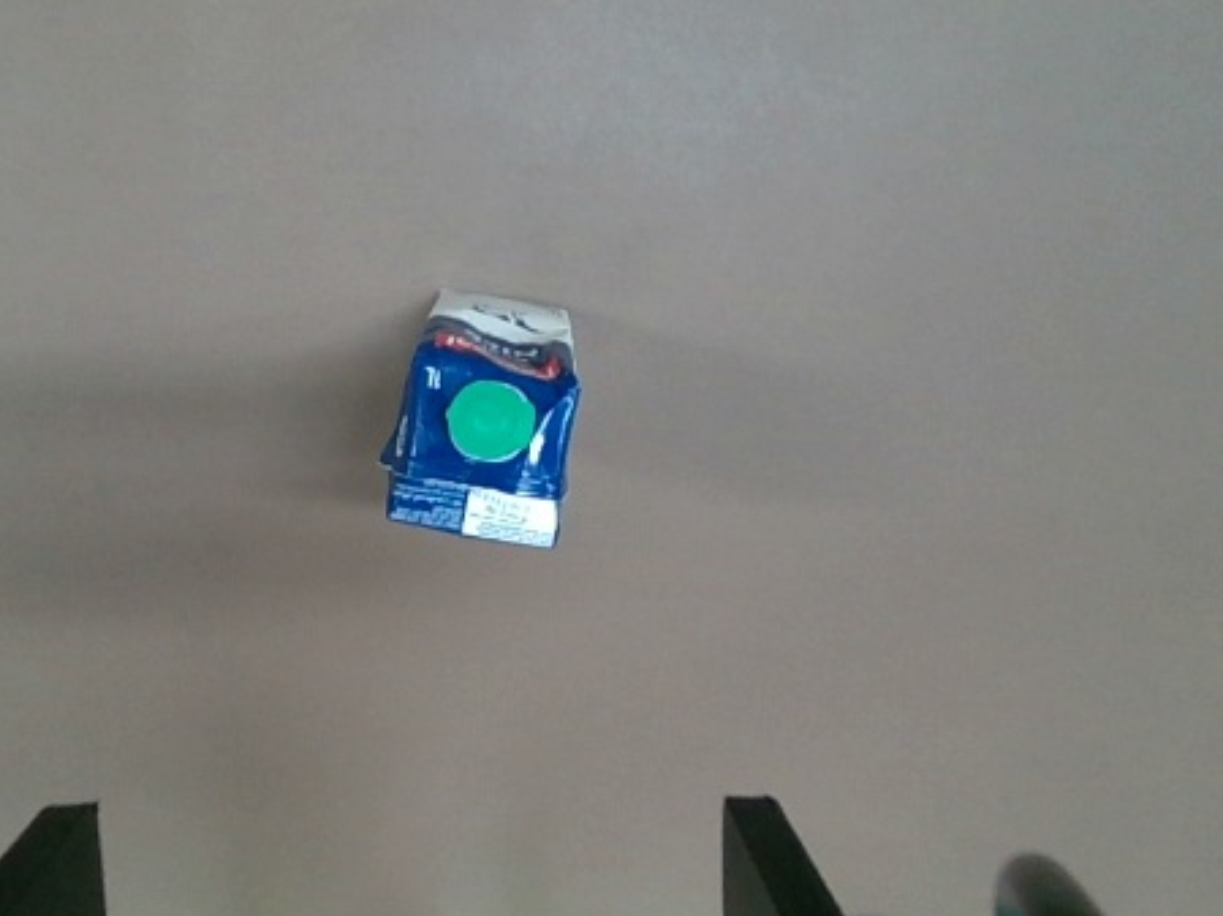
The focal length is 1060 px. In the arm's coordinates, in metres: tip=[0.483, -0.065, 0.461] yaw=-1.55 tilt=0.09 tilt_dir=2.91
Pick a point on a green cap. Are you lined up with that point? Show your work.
Green cap: at (490, 417)
Going straight down, the gripper lands at: (462, 451)
Gap right in the image: about 0.011 m
Gap up in the image: about 0.014 m
Image right, in the arm's axes = (cos(yaw), sin(yaw)) = (cos(-1.55), sin(-1.55)) = (0.021, -1.000)
Image up, in the arm's axes = (-sin(yaw), cos(yaw)) = (1.000, 0.021)
Move = gap right * image right + gap up * image up = 0.011 * (0.021, -1.000) + 0.014 * (1.000, 0.021) = (0.014, -0.011) m
Goal = tip + move = (0.483, -0.065) + (0.014, -0.011) = (0.497, -0.076) m
Length of the move = sqrt(0.014^2 + (-0.011)^2) = 0.018 m
Lined up (within 0.02 m)? 0.018 < 0.02, so yes
